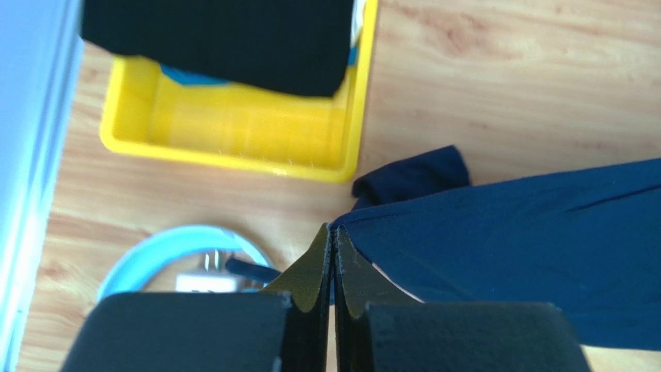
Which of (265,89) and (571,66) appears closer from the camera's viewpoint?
(265,89)

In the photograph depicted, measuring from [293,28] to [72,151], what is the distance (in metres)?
0.283

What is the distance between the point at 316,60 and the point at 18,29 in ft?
1.129

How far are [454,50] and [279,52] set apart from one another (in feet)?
0.699

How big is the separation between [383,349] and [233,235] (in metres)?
0.325

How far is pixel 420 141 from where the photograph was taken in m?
0.394

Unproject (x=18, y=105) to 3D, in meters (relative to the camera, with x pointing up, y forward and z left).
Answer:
(0.096, 0.382, 0.364)

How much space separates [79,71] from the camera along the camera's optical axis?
0.381 meters

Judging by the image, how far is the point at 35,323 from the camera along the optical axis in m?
0.359

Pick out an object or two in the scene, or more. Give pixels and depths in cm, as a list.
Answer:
- black t-shirt [217,39]: 32.4 cm

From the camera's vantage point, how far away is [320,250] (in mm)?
111

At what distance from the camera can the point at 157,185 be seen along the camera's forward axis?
0.376 metres

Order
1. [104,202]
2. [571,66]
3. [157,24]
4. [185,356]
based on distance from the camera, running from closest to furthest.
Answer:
[185,356] < [157,24] < [104,202] < [571,66]

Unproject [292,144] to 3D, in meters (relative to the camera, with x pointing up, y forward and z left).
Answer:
(0.052, 0.387, 0.050)

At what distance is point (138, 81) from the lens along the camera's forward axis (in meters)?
0.346

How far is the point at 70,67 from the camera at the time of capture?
0.388m

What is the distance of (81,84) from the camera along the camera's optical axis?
1.245ft

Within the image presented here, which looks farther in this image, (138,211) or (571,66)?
(571,66)
